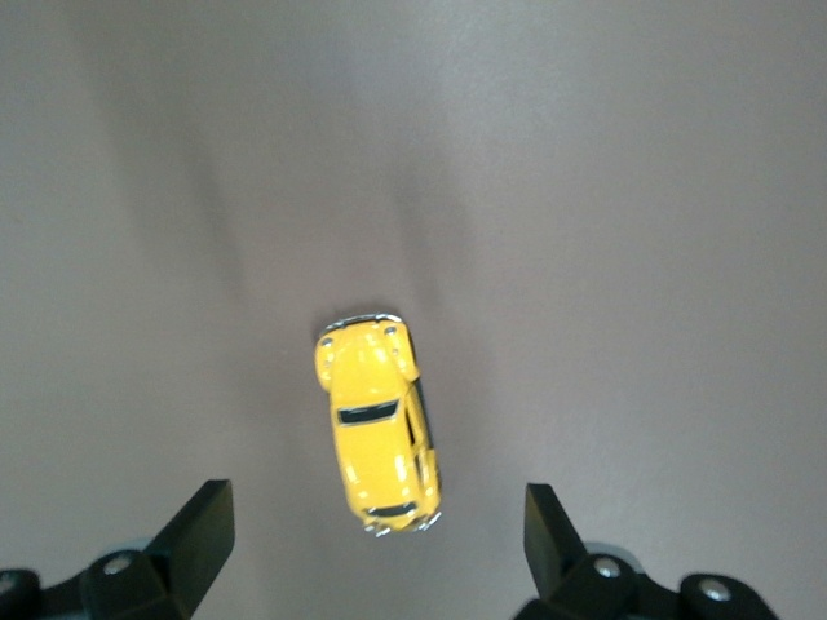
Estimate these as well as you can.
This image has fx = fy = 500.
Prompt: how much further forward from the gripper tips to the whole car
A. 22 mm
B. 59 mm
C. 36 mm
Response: B.

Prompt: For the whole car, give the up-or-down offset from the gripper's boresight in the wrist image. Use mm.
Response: up: 3 mm

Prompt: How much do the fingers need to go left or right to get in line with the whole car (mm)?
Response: left: 6 mm

